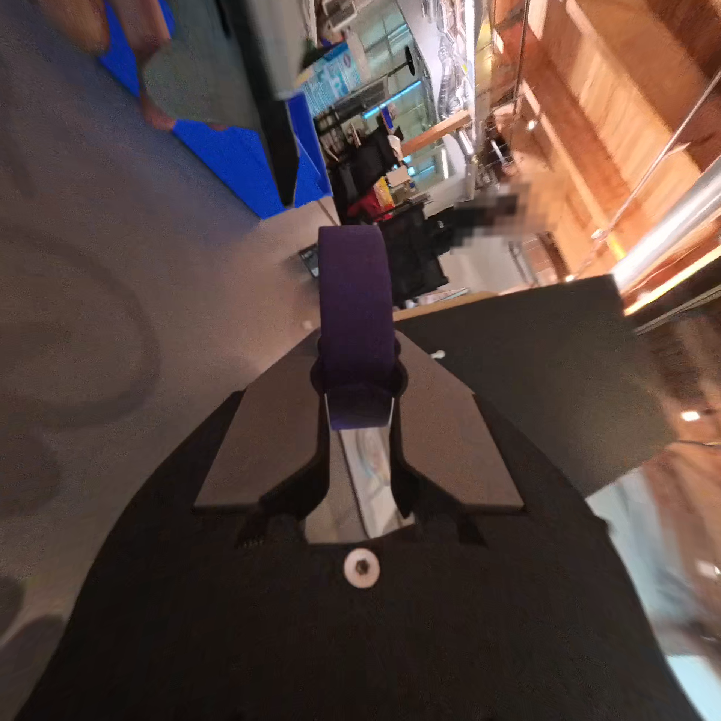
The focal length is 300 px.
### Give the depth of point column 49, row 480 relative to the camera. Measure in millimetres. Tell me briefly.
Around 125 mm.

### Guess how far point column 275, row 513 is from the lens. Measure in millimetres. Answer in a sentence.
I'd estimate 64 mm.

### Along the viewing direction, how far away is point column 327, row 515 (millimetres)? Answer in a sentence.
That's 306 mm.

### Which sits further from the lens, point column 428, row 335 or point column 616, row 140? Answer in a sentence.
That's point column 616, row 140.

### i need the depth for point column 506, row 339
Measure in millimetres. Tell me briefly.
410 mm, roughly.

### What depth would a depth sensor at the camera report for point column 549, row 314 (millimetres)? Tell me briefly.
Close to 437 mm.

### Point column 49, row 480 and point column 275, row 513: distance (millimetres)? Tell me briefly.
roughly 128 mm

